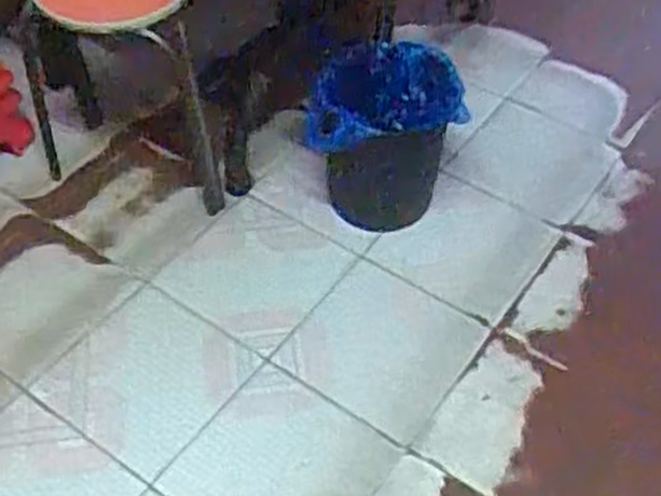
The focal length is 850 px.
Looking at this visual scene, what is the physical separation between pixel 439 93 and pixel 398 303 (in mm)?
400

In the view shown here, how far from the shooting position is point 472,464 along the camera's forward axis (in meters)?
1.37

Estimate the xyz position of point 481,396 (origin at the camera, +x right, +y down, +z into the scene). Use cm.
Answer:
(25.6, 25.2, 143.7)

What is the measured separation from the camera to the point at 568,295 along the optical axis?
156.7 cm

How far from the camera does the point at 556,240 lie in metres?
1.65

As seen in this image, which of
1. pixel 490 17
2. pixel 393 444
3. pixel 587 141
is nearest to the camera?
pixel 393 444

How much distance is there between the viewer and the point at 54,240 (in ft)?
5.51

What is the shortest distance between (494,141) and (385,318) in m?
0.53

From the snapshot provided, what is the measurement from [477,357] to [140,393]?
58.5 cm

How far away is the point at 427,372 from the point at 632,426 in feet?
1.15

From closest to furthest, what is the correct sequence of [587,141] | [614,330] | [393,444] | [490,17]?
[393,444] → [614,330] → [587,141] → [490,17]

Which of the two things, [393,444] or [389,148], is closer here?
[393,444]

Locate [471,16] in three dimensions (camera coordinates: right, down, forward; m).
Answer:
(0.346, -0.566, 2.073)

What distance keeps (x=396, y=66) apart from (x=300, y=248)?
395 millimetres

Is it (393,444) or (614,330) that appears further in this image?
(614,330)

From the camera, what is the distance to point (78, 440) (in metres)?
1.40

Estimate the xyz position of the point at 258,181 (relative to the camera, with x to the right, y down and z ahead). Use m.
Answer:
(-0.146, -0.135, 1.722)

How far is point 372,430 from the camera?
1.40 meters

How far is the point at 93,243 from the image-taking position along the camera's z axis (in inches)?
66.67

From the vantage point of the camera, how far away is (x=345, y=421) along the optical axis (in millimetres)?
1419

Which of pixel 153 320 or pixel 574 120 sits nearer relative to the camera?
pixel 153 320

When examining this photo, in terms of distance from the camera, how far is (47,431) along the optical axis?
1415mm

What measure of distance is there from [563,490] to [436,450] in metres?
0.21
